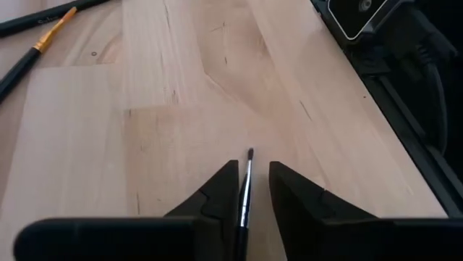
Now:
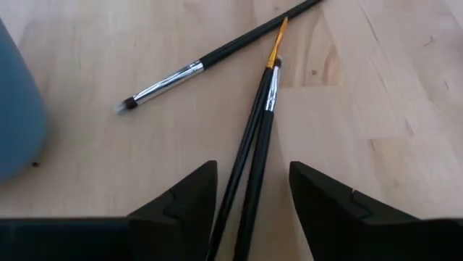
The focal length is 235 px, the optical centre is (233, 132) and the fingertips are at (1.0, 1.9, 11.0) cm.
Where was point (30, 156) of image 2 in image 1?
out of view
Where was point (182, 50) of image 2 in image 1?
out of view
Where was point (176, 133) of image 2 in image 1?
out of view
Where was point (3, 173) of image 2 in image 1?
out of view
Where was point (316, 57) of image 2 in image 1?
[100, 40]
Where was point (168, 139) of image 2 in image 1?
out of view
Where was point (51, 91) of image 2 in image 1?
out of view
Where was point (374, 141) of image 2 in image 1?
[133, 110]
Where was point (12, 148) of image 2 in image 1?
out of view
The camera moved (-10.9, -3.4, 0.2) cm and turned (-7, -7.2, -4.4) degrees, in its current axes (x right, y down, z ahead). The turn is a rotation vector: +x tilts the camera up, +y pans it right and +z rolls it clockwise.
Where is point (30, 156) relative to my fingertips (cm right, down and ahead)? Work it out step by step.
Same point in image 1: out of view, so can't triangulate
Estimated depth ≈ 10.4 cm
Right of the camera = (x - centre x) × depth / focal length = (30 - 233) × 10.4 / 235 = -9.0 cm
Down from the camera = (y - centre y) × depth / focal length = (156 - 132) × 10.4 / 235 = 1.1 cm
Offset = (right, down, depth) - fingertips = (-9.0, 1.1, 10.4) - (1.0, 1.9, 11.0) = (-10.0, -0.8, -0.6) cm
Between the fingers? no
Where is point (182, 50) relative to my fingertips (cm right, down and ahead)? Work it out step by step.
Same point in image 1: out of view, so can't triangulate
Estimated depth ≈ 13.7 cm
Right of the camera = (x - centre x) × depth / focal length = (182 - 233) × 13.7 / 235 = -3.0 cm
Down from the camera = (y - centre y) × depth / focal length = (50 - 132) × 13.7 / 235 = -4.8 cm
Offset = (right, down, depth) - fingertips = (-3.0, -4.8, 13.7) - (1.0, 1.9, 11.0) = (-4.0, -6.7, 2.7) cm
Between the fingers? no
